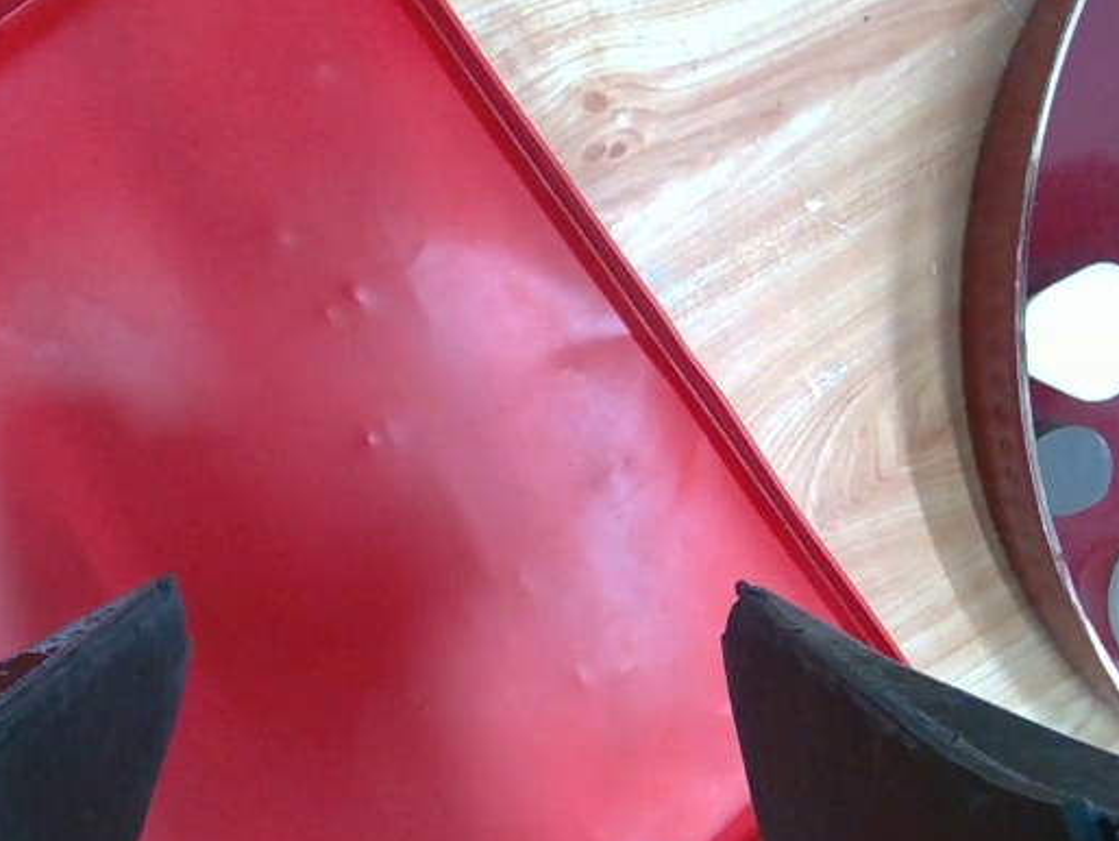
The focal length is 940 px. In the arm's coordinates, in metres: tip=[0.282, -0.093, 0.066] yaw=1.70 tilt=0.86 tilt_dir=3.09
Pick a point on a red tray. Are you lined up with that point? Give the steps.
Red tray: at (173, 299)
Spot straight below the gripper: (401, 559)
Error right in the picture ≈ -0.048 m
Error up in the picture ≈ 0.053 m
Picture right, in the arm's axes = (cos(yaw), sin(yaw)) = (cos(1.70), sin(1.70)) = (-0.129, 0.992)
Picture up, in the arm's axes = (-sin(yaw), cos(yaw)) = (-0.992, -0.129)
Move = error right * picture right + error up * picture up = -0.048 * (-0.129, 0.992) + 0.053 * (-0.992, -0.129) = (-0.046, -0.054) m
New position = tip + move = (0.282, -0.093) + (-0.046, -0.054) = (0.236, -0.147) m
Distance to move = sqrt((-0.046)^2 + (-0.054)^2) = 0.071 m
Lined up (within 0.02 m)? 0.071 >= 0.02, so no
